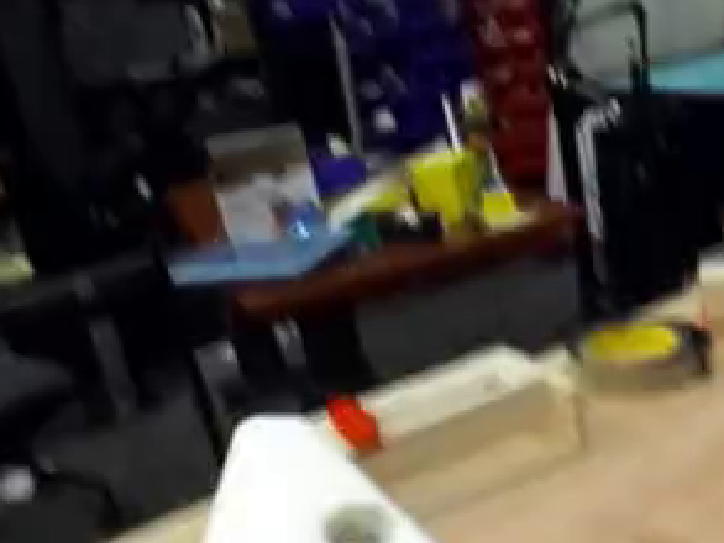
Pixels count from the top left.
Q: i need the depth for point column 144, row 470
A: 2.85 m
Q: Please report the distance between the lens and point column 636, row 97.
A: 2.36 m
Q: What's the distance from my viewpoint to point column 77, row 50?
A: 3.89 m
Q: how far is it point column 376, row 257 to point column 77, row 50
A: 2.65 m
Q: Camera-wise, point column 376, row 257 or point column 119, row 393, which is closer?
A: point column 376, row 257
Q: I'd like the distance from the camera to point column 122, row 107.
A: 4.01 m
